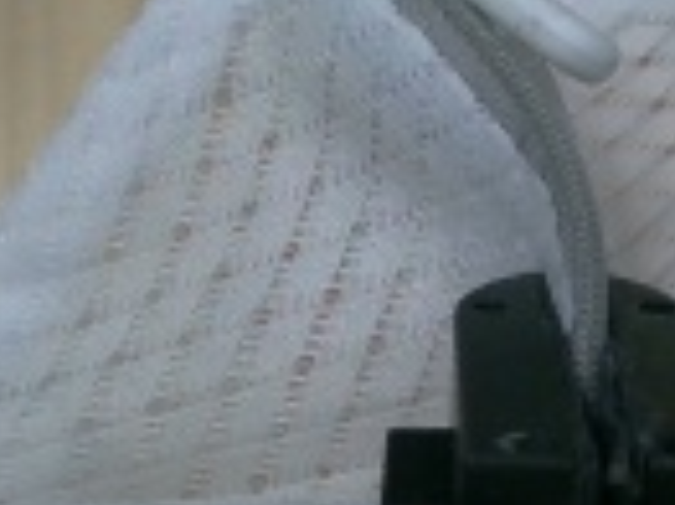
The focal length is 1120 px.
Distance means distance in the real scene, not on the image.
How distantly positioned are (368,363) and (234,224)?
0.117 feet

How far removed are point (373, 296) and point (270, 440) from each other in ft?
0.06

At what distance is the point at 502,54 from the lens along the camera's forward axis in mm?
106

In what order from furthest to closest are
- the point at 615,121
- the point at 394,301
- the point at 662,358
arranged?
the point at 615,121 → the point at 394,301 → the point at 662,358

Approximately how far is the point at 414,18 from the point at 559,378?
0.172 feet

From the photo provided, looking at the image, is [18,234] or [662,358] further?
[18,234]

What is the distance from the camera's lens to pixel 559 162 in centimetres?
9.8

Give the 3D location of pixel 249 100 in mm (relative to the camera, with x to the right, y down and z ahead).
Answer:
(-11, -19, 144)

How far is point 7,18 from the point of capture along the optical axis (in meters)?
0.17

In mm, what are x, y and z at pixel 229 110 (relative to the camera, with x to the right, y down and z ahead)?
(-13, -18, 145)

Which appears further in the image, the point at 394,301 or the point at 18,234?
the point at 18,234

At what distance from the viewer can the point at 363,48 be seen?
13.0 centimetres

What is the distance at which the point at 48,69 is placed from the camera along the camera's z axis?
0.527ft

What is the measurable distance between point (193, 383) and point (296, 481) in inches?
0.62

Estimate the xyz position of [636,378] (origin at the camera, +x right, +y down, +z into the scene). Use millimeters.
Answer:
(22, 9, 79)

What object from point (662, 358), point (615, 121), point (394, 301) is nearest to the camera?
point (662, 358)

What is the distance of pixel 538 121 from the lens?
0.10 m

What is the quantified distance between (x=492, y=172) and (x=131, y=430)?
0.145ft

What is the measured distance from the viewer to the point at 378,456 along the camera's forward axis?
0.11 metres

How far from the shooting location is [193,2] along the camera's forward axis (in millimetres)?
151

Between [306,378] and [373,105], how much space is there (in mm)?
35

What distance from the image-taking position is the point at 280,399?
112mm
